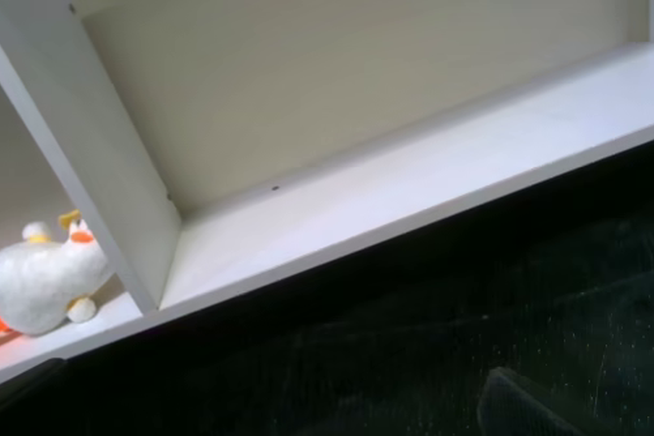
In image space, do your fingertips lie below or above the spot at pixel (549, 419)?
The fingertips appear above the spot at pixel (549, 419) in the 2D image.
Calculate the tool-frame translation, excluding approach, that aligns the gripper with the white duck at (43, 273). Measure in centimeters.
Move the gripper 19.1 cm to the left and 11.1 cm down.
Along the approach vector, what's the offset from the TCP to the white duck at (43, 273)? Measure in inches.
8.2 in more.
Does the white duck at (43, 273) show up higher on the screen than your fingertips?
Yes.
